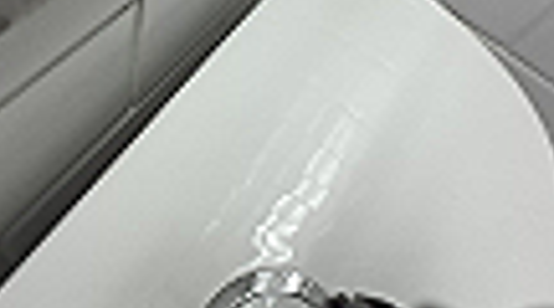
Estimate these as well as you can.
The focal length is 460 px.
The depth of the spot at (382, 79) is 24.6 cm.
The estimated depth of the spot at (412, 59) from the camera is 26.0 cm.
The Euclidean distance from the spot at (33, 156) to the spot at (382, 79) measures 17.1 cm.
